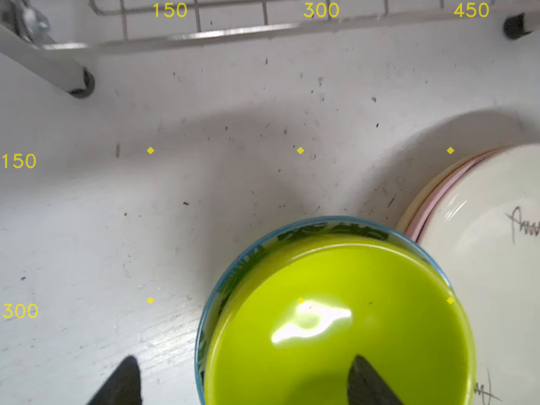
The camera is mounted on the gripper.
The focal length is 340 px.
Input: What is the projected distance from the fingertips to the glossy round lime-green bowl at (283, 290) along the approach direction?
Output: ~6.1 cm.
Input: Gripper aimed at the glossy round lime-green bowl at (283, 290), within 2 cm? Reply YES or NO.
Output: NO.
